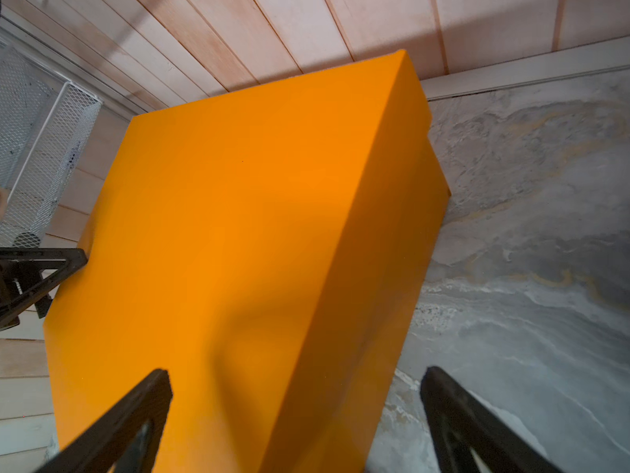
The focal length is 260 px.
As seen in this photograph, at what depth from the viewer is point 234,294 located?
4.41 inches

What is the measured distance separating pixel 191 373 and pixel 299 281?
0.07 metres

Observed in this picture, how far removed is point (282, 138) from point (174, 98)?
44.3 cm

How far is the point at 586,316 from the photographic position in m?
0.14

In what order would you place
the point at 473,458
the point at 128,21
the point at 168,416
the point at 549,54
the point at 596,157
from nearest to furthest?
the point at 473,458 < the point at 168,416 < the point at 596,157 < the point at 549,54 < the point at 128,21

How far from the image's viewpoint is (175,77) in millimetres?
395

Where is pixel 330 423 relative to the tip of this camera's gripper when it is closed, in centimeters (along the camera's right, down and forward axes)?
(1.2, 2.7, 2.2)

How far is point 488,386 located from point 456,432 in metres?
0.09

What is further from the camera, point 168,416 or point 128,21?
point 128,21

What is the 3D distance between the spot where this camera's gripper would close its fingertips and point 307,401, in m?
0.008

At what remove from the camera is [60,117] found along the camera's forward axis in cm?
37.2

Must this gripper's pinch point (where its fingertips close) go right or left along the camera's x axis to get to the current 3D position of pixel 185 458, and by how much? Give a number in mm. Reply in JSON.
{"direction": "left", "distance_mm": 45}

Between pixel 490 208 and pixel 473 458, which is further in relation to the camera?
pixel 490 208

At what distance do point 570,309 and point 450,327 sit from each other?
0.183 feet

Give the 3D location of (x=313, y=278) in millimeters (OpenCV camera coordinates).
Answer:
(-1, 14, 93)

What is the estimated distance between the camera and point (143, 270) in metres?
0.17

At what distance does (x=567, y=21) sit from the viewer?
18.7 cm

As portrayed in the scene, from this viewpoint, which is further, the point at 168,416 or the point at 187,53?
the point at 187,53

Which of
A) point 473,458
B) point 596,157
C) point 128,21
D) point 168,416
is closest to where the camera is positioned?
point 473,458

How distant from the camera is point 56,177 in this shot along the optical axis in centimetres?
37.4

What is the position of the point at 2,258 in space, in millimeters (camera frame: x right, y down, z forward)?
(-264, 18, 207)

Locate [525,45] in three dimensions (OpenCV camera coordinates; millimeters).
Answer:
(158, -133, 207)

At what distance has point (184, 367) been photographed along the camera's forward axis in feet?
0.38

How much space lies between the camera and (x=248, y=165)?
13.1 cm

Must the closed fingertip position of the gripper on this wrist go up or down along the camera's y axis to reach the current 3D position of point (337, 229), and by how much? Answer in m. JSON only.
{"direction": "up", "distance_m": 0.052}

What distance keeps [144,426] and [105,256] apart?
189mm

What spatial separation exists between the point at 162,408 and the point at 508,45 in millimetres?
303
